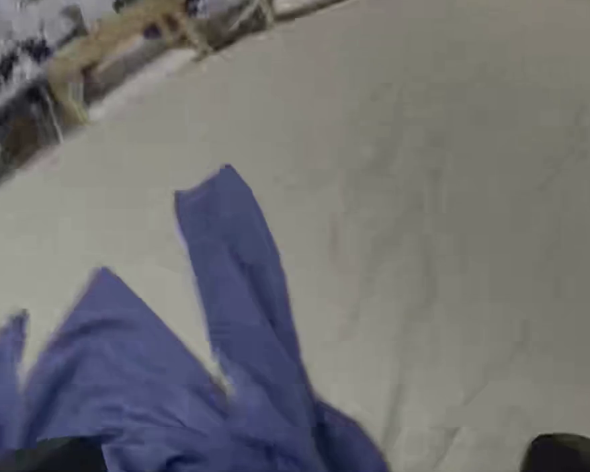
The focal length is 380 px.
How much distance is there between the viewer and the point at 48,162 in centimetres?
103.9

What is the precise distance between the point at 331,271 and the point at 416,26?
2.052 feet

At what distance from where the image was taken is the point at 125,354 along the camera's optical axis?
1.188ft

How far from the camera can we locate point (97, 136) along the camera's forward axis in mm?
960

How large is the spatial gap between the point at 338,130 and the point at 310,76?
225 millimetres

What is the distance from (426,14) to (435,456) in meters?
0.856

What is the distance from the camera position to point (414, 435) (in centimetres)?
21.9

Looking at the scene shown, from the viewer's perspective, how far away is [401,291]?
0.976ft

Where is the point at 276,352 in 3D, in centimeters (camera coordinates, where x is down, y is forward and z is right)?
(9.5, 30.1, -1.6)

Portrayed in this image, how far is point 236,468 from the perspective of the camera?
0.246 metres

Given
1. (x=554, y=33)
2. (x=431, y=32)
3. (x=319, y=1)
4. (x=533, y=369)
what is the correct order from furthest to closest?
(x=319, y=1) → (x=431, y=32) → (x=554, y=33) → (x=533, y=369)

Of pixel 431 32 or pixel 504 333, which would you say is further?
pixel 431 32

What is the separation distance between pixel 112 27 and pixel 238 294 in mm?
1013

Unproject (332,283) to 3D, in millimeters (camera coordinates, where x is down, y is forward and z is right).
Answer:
(41, 329, 32)

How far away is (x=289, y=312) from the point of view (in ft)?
1.067

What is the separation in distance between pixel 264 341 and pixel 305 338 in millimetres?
36

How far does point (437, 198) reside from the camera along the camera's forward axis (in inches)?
13.74

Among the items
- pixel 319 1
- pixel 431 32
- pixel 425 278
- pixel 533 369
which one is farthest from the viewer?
pixel 319 1

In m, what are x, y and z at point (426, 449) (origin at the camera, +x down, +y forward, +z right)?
(0.137, 0.210, 0.083)

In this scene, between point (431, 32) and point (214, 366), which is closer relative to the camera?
point (214, 366)

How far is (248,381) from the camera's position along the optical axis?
29.3 cm

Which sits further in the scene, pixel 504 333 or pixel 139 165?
pixel 139 165

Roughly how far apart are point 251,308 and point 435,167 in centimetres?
23.6
